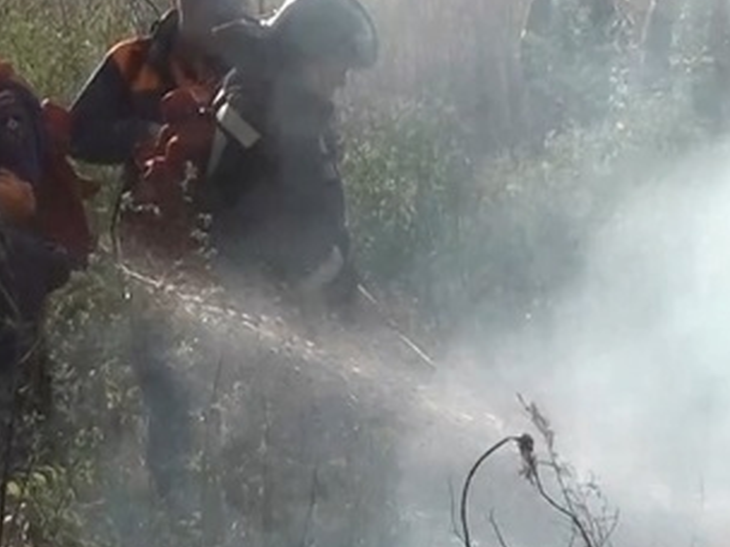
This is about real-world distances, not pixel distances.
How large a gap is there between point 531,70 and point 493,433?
667cm

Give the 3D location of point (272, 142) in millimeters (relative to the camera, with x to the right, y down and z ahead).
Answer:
(-269, -380, 5889)

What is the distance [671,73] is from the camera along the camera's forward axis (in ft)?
36.8

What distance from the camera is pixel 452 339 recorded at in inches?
322

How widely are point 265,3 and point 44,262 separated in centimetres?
734

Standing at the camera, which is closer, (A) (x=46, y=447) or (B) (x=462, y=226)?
(A) (x=46, y=447)

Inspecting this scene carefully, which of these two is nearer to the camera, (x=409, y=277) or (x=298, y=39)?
(x=298, y=39)

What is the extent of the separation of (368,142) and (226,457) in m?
5.45

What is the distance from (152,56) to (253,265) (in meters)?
1.00

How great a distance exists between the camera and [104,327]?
19.3 feet

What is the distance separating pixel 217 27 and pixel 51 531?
2.24 m

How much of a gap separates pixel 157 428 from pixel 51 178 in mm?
831

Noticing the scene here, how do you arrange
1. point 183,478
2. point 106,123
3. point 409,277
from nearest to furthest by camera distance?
point 183,478, point 106,123, point 409,277

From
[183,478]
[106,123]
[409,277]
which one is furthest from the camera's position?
[409,277]

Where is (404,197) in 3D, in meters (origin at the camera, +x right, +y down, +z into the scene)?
(0.18, -0.34, 9.20)

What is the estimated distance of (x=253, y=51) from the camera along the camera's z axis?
5.81 metres

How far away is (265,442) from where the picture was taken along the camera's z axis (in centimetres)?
510

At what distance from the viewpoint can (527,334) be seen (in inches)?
330

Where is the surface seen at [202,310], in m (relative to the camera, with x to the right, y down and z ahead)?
(-0.43, 0.10, 5.34)

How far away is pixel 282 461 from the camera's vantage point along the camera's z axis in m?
5.15

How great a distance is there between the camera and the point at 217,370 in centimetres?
511

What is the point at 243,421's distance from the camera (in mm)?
5287

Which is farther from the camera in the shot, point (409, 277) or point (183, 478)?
point (409, 277)
